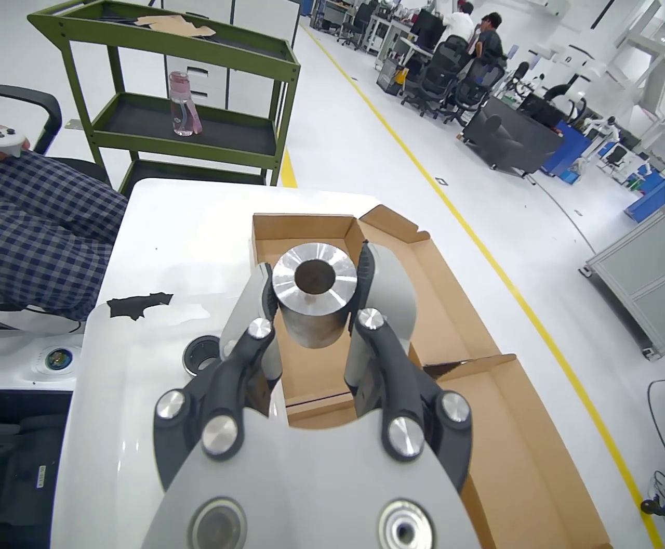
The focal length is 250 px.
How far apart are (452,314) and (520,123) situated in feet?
10.318

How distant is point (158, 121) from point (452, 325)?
48.28 inches

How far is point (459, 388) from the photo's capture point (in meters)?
0.374

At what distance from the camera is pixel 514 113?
2561 millimetres

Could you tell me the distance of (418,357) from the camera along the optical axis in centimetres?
36.1

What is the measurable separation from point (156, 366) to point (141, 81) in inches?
100.32

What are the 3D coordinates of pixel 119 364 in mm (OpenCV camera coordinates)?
(-278, 134, 313)

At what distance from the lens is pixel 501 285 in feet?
5.144

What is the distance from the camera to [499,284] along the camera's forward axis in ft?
5.167

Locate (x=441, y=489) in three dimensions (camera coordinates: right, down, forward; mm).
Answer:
(24, 47, 48)

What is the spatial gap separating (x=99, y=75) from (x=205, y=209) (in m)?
2.441

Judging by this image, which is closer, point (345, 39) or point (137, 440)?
point (137, 440)

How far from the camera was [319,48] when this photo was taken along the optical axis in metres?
4.198

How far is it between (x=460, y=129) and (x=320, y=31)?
3898mm

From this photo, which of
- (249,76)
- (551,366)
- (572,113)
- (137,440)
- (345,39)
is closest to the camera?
(137,440)

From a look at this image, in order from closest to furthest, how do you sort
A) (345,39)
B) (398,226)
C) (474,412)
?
(474,412) < (398,226) < (345,39)

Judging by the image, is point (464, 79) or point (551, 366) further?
point (464, 79)

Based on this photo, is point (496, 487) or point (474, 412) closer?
point (496, 487)

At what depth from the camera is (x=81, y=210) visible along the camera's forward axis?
505 mm

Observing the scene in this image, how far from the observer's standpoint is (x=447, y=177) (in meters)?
2.358

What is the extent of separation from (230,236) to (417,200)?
173.5 centimetres

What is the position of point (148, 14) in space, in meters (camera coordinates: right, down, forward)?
(-0.612, -0.843, 0.749)

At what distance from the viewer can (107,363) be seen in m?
0.305
